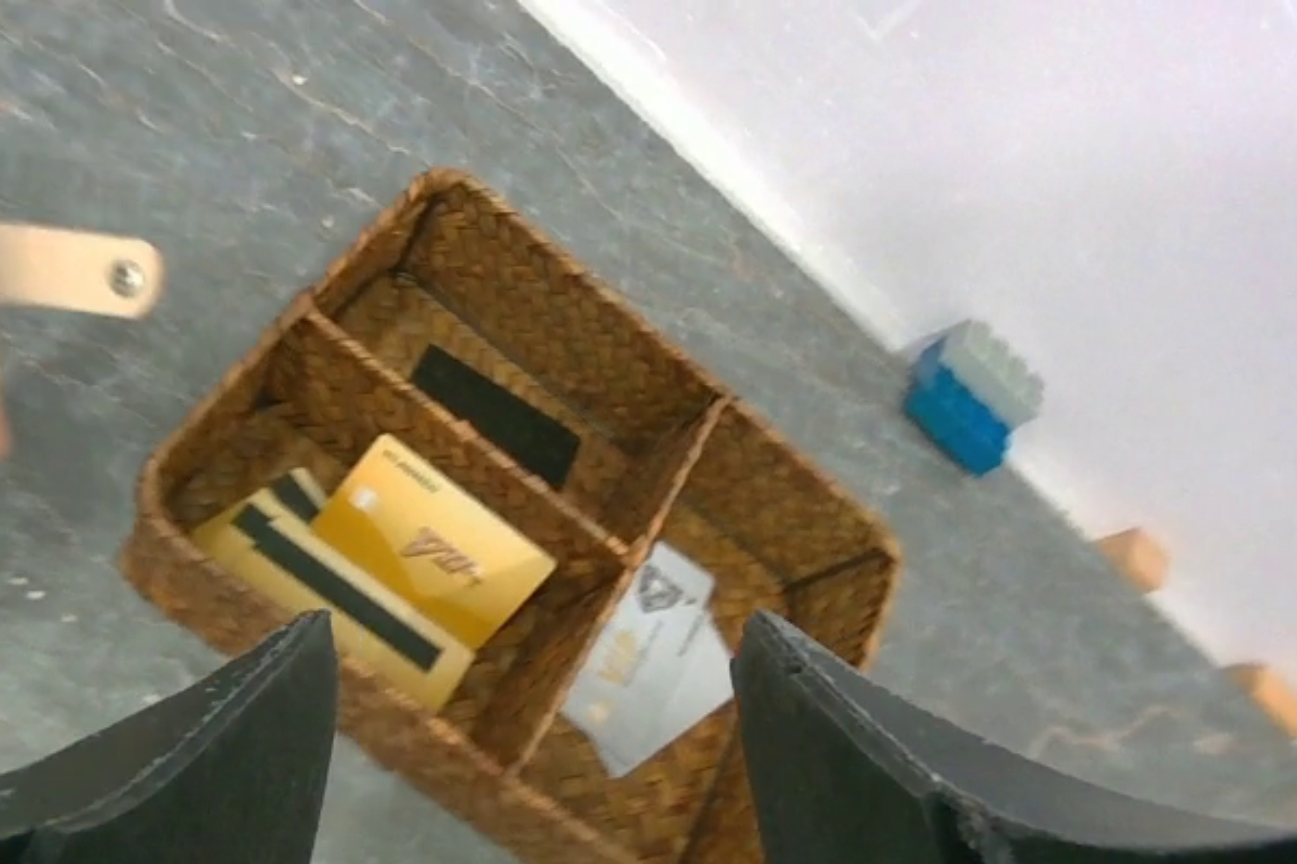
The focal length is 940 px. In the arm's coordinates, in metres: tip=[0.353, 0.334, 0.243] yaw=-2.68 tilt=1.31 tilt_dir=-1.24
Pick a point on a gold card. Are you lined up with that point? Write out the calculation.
Gold card: pixel (412, 529)
Going straight down, the gripper lands at: (282, 786)
Error right in the picture ≈ 0.036 m
Error up in the picture ≈ 0.096 m
Picture right, in the arm's axes = (cos(yaw), sin(yaw)) = (cos(-2.68), sin(-2.68)) = (-0.895, -0.445)
Picture up, in the arm's axes = (-sin(yaw), cos(yaw)) = (0.445, -0.895)
Move = error right · picture right + error up · picture up = 0.036 · (-0.895, -0.445) + 0.096 · (0.445, -0.895) = (0.011, -0.102) m
New position = tip + move = (0.353, 0.334) + (0.011, -0.102) = (0.364, 0.232) m
Distance to move = √(0.011² + (-0.102)²) = 0.103 m
Lined up (within 0.02 m)? 0.103 ≥ 0.02, so no
